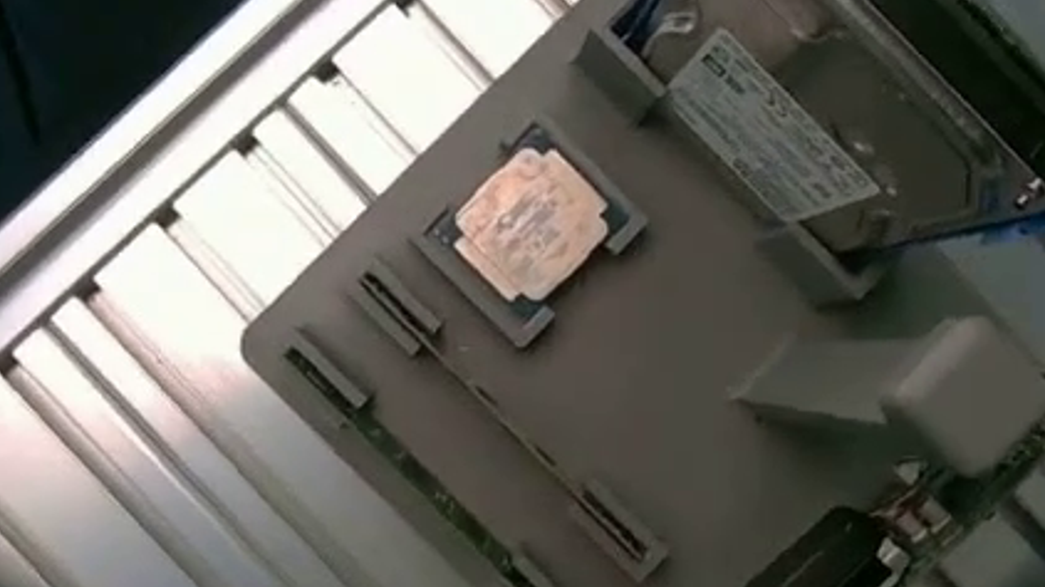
<question>Compared with 0.09 meters, is the square silver processor narrower?
A) Yes
B) No</question>
<answer>A)</answer>
<question>Which side of the square silver processor is the blue caddy on in the image, left or right?
A) left
B) right</question>
<answer>B)</answer>
<question>Against the blue caddy, is the square silver processor down or up in the picture?
A) down
B) up</question>
<answer>A)</answer>
